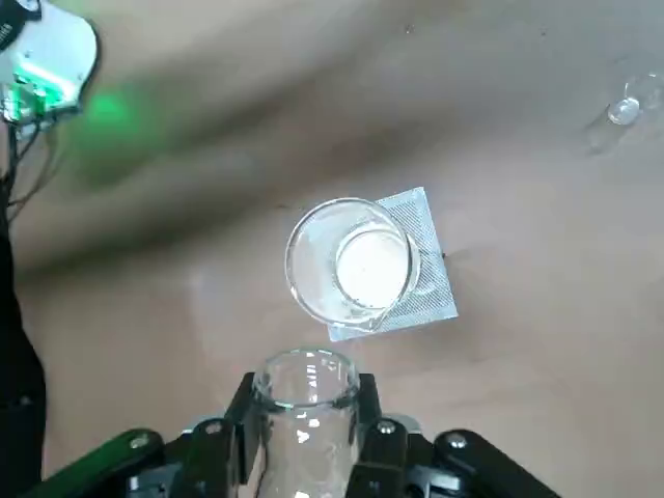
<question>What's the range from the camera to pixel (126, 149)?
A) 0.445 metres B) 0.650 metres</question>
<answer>B) 0.650 metres</answer>
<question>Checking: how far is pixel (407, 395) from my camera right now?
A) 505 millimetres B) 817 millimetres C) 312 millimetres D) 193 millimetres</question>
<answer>A) 505 millimetres</answer>
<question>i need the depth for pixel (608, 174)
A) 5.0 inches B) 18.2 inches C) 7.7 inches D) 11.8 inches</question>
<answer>B) 18.2 inches</answer>
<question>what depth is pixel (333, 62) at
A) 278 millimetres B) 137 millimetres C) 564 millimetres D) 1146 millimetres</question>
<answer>C) 564 millimetres</answer>
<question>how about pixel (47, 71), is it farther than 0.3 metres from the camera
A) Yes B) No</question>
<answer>A) Yes</answer>
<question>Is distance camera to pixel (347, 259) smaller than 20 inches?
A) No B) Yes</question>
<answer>B) Yes</answer>
